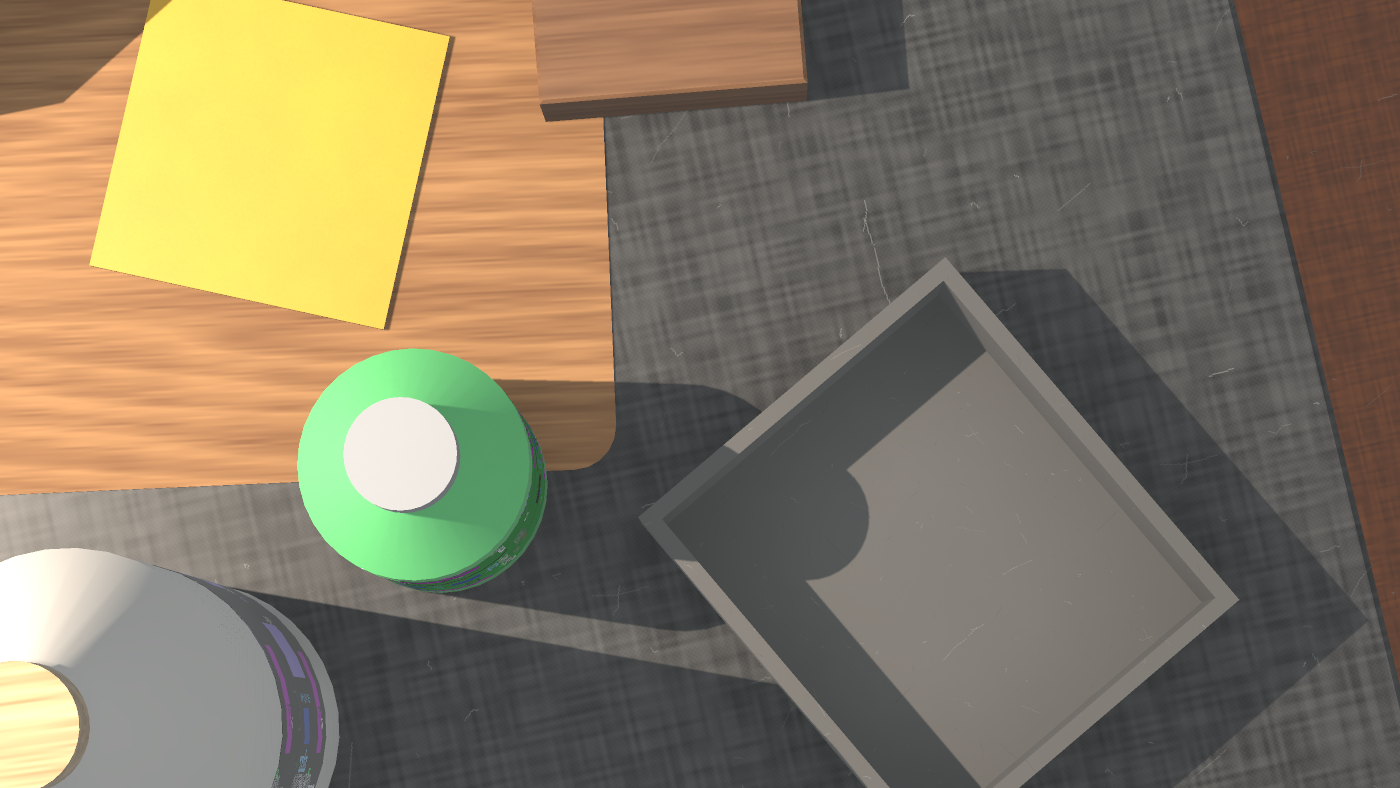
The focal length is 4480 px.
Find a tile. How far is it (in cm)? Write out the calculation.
Location: (271, 154)
Edge pixels: (123, 118), (416, 183)
Size in the image = sqrt((416 - 123)^2 + (183 - 118)^2) = 300 px
Actual size: about 8.9 cm
Depth = focal length * actual size / size in the image = 4480 * 8.9 / 300 = 132.9 cm
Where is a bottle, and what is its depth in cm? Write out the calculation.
Location: (422, 471)
Edge pixels: (373, 572), (475, 367)
Size in the image = sqrt((475 - 373)^2 + (572 - 367)^2) = 229 px
Actual size: about 6.2 cm
Depth = focal length * actual size / size in the image = 4480 * 6.2 / 229 = 121.3 cm
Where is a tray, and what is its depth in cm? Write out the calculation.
Location: (937, 551)
Edge pixels: (792, 386), (1084, 731)
Size in the image = sqrt((1084 - 792)^2 + (731 - 386)^2) = 452 px
Actual size: about 12.9 cm
Depth = focal length * actual size / size in the image = 4480 * 12.9 / 452 = 127.9 cm
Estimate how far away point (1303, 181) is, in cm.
210.4
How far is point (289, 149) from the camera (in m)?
1.33
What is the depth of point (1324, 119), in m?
2.11
